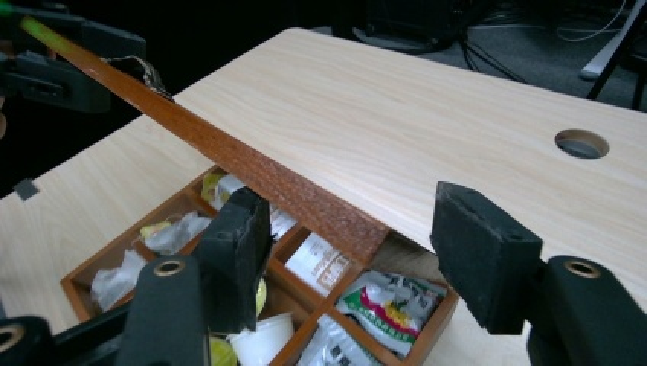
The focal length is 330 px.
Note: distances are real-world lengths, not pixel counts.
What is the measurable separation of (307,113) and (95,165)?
308mm

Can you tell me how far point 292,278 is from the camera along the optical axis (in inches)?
9.79

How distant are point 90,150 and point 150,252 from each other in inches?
12.08

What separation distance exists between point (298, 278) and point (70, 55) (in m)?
0.191

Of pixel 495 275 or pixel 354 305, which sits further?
pixel 354 305

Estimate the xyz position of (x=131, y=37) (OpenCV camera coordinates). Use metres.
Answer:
(-0.140, -0.106, 0.241)

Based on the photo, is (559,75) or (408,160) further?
(559,75)

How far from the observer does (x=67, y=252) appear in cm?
36.5

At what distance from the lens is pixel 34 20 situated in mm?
209

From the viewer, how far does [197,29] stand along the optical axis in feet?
3.649

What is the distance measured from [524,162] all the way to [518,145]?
27 mm

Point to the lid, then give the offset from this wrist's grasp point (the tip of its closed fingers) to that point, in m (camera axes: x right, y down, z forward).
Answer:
[290, 189], offset (-0.016, -0.005, -0.034)

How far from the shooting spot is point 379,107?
0.454 meters

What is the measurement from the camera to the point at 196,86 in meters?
0.573

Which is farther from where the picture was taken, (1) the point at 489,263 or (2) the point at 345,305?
(2) the point at 345,305

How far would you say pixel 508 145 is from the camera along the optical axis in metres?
0.374

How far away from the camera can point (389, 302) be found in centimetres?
22.9

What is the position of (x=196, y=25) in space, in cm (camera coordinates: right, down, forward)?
(-42.4, -52.7, 110.3)
